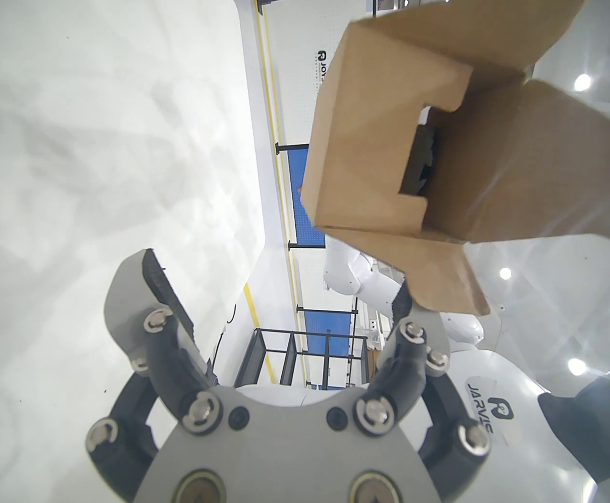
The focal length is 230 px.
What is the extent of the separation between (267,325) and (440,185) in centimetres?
271.0

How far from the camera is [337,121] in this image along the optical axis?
9.4 cm

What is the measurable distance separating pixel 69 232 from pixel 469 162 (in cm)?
28.6

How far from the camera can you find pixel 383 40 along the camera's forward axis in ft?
0.27

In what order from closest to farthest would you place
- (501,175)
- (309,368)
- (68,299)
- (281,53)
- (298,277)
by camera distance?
(501,175) → (68,299) → (281,53) → (298,277) → (309,368)

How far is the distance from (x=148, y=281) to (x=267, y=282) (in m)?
2.59

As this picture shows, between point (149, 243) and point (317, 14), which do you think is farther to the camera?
point (317, 14)

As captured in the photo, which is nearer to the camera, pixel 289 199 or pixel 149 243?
pixel 149 243

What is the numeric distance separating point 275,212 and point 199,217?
2.61 m

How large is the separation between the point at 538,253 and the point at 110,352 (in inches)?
189.60

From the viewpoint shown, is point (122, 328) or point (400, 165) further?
point (400, 165)

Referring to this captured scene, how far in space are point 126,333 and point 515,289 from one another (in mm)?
4994

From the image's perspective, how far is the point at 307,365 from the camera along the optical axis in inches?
162.46

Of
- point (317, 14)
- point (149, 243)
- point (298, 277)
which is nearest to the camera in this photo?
point (149, 243)

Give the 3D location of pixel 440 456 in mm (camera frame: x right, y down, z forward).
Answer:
(37, 56, 59)

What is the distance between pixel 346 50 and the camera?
84 millimetres

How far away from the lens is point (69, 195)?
0.17 meters

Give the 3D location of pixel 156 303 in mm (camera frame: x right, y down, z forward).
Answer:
(-53, 19, 78)

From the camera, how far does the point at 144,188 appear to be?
25.5 cm

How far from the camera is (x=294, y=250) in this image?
141.45 inches

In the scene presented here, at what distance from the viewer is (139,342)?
70 mm

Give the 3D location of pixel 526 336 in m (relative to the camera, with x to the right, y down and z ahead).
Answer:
(3.343, 1.268, 3.392)

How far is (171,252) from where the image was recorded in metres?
0.30
